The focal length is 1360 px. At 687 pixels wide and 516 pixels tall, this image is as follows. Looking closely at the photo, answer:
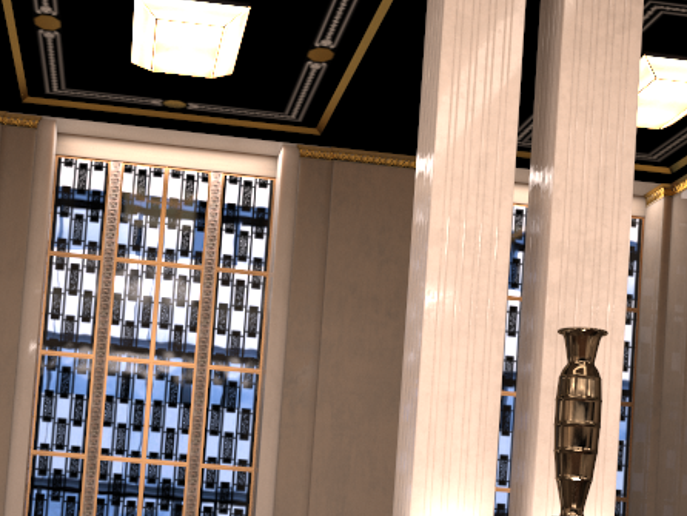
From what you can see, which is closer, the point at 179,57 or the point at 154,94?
the point at 179,57

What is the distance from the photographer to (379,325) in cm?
1811

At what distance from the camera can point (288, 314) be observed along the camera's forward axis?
17970 mm

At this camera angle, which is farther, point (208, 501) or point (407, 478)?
point (208, 501)

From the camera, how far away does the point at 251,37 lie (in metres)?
15.2

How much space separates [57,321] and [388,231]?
458cm

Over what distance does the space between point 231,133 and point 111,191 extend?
6.07ft

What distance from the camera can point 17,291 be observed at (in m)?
17.4

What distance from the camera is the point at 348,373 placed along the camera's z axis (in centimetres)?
1790

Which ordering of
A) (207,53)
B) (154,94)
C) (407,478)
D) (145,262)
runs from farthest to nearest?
(145,262) > (154,94) > (207,53) > (407,478)

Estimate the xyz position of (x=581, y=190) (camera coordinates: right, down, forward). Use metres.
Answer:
(2.00, -0.55, 11.74)

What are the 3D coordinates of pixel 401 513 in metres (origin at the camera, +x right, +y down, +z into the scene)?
(0.49, 2.14, 11.27)

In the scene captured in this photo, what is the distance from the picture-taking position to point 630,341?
19359mm

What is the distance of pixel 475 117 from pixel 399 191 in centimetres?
683

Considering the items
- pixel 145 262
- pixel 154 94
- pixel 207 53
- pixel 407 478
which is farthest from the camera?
pixel 145 262

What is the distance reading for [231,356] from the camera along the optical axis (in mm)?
18343

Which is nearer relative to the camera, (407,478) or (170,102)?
(407,478)

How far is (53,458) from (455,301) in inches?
324

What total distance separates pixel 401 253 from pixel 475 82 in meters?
6.75

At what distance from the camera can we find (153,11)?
14.2 m

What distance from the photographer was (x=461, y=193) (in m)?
11.6

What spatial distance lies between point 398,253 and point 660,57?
4.73 m

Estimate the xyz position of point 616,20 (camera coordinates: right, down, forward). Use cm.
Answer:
(231, -198, 1208)
